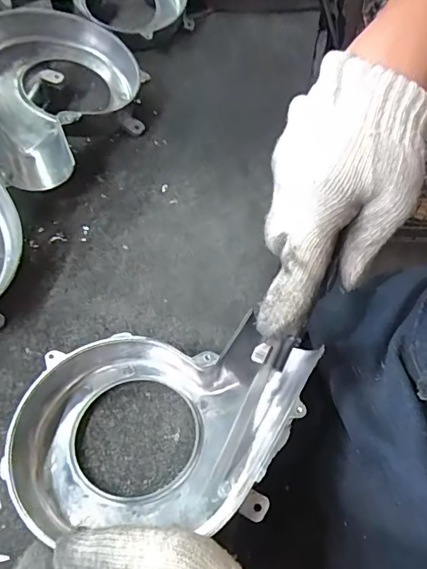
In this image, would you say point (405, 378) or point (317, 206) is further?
point (405, 378)

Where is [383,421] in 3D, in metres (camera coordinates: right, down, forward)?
(0.132, 0.107, 0.329)

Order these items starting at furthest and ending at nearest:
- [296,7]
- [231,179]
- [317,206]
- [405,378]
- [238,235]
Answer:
[296,7] → [231,179] → [238,235] → [405,378] → [317,206]

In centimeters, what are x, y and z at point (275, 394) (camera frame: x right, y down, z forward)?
(4.7, 8.3, 32.6)

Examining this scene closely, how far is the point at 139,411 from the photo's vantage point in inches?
12.79

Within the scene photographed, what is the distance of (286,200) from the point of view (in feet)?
0.977

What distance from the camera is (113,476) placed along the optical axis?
29.9 centimetres

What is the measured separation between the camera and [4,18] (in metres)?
0.484

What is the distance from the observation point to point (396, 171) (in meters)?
0.264

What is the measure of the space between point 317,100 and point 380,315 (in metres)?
0.198

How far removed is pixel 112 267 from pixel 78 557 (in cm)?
23.0

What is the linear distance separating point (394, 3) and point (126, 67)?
0.976 feet

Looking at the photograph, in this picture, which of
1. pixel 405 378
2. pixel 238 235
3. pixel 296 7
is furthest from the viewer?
pixel 296 7

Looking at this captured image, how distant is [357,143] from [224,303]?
16.4 cm

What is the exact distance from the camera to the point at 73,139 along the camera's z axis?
18.62 inches

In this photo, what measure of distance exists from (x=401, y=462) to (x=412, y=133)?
0.737 ft

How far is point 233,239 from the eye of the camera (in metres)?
0.409

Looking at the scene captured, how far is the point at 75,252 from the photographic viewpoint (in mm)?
407

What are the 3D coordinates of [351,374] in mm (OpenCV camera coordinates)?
(122, 81, 381)

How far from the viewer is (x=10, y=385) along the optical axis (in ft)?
1.119

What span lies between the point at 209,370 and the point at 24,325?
15.3cm

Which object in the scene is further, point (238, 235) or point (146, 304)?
point (238, 235)

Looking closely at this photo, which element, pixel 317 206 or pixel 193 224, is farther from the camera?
pixel 193 224
